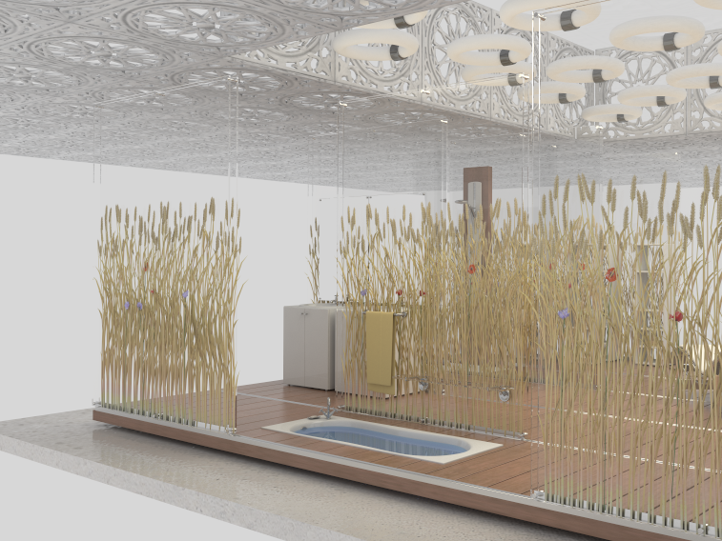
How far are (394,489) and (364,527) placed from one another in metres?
0.59

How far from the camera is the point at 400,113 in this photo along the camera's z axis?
6.67 metres

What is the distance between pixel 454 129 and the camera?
6322mm

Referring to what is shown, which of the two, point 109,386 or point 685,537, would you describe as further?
point 109,386

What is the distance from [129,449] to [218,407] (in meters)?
0.84

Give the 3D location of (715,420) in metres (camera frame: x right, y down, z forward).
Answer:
(1.63, 0.69, 3.84)

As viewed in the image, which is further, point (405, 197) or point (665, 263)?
point (405, 197)

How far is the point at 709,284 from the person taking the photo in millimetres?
3855

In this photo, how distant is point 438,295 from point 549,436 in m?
2.17

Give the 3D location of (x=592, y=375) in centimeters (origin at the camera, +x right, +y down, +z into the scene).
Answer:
(117, 53, 425)

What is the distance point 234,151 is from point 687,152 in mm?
3367

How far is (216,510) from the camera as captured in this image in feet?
17.0

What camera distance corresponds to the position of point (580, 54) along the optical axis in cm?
427

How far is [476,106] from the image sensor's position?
619cm

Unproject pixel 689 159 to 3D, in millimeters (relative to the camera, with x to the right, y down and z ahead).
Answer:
(1536, -520, 3907)

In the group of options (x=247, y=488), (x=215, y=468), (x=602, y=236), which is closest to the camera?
(x=602, y=236)

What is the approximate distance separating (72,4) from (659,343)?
384cm

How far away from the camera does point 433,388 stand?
21.2 feet

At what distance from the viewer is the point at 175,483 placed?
549 centimetres

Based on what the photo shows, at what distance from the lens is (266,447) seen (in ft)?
19.4

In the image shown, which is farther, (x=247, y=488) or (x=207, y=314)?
(x=207, y=314)

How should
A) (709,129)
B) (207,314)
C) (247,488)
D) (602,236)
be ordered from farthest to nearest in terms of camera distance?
(207,314), (247,488), (602,236), (709,129)

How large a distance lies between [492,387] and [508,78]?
220 centimetres
